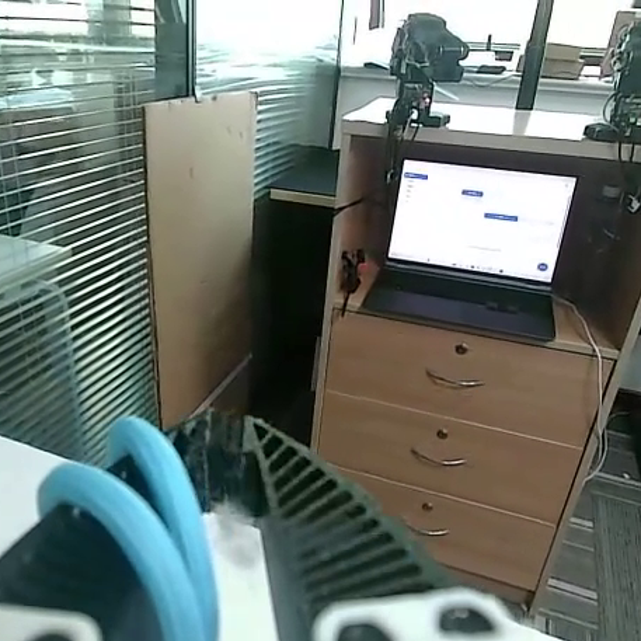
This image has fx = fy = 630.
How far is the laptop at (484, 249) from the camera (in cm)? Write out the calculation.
True span ≈ 32.0 cm
Endpoints: (390, 236), (556, 259)
Span in the image = √((556 - 390)² + (259 - 236)²) = 168 px
Depth = focal length × true span / span in the image = 630 × 32.0 / 168 = 120.0 cm
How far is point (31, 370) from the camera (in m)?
0.976
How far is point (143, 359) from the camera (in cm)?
122.0
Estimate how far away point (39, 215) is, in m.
0.922
